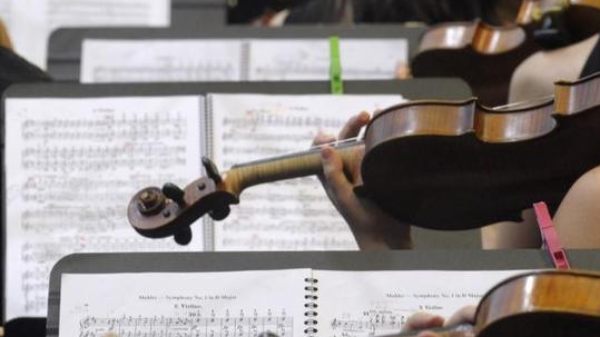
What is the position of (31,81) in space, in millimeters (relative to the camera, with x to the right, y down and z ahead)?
(-421, -136, 4987)

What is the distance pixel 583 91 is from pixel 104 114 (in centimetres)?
106

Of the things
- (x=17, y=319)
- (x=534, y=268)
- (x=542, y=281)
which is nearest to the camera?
(x=542, y=281)

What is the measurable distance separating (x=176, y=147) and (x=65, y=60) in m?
1.31

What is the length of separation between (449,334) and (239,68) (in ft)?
9.71

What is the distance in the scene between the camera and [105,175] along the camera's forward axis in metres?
4.74

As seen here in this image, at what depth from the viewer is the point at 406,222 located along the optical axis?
165 inches

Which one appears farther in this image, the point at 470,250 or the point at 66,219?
the point at 66,219

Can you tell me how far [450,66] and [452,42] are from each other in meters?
0.08

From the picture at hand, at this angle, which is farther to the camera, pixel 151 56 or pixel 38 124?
pixel 151 56

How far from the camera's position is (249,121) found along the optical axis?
15.8ft

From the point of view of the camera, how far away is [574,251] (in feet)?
11.1

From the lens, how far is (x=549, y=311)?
282 centimetres

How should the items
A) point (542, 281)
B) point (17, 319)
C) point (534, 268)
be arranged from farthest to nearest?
point (17, 319) → point (534, 268) → point (542, 281)

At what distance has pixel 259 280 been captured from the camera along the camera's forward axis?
3492mm

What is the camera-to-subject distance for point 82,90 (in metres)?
4.74

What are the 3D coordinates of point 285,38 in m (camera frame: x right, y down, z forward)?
(-0.03, -0.24, 5.90)

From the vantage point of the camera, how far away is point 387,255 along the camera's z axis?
353 centimetres

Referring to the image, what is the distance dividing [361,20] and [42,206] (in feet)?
7.47

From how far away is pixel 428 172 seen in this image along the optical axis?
13.2 feet

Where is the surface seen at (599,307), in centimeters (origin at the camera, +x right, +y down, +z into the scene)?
(27, 12, 284)

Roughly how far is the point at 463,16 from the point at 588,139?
2953 millimetres

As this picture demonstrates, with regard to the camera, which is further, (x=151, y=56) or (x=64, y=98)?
(x=151, y=56)
